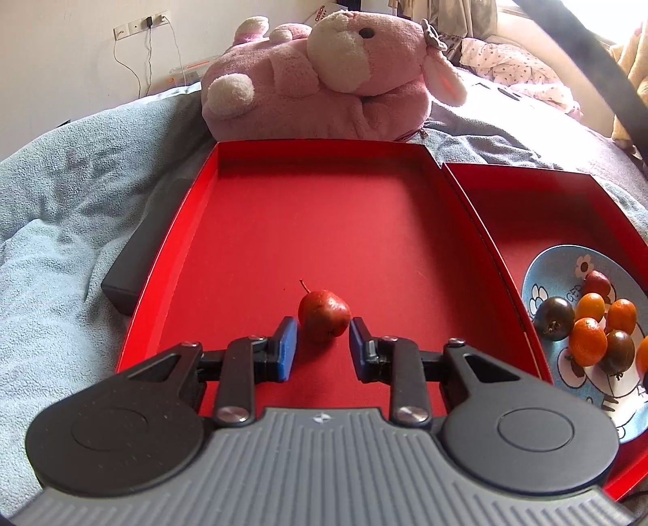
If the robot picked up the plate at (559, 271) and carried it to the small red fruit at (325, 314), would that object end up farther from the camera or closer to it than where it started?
closer
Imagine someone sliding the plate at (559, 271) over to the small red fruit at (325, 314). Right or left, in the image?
left
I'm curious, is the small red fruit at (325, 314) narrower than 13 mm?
no
